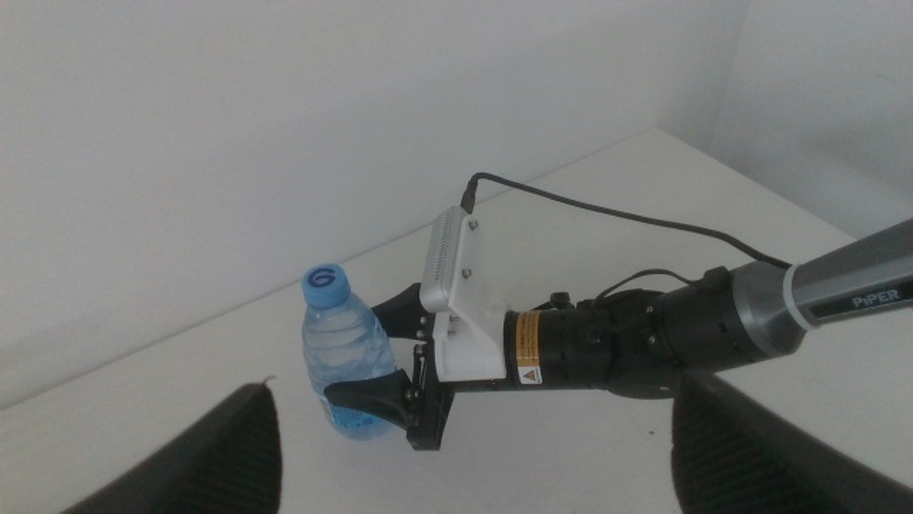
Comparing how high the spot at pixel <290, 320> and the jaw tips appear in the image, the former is higher.
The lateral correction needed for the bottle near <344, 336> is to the left.
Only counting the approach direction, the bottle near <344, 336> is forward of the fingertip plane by 11.9 inches.
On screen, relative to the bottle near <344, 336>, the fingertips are lower.
